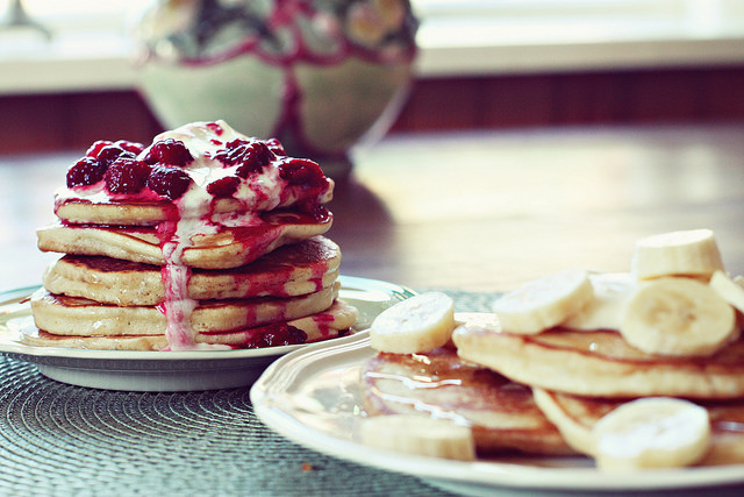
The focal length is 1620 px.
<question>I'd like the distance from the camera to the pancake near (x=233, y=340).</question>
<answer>21.8 inches.</answer>
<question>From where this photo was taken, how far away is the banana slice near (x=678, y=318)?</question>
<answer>17.8 inches.</answer>
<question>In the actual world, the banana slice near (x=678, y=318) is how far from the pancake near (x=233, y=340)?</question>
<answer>6.6 inches.</answer>
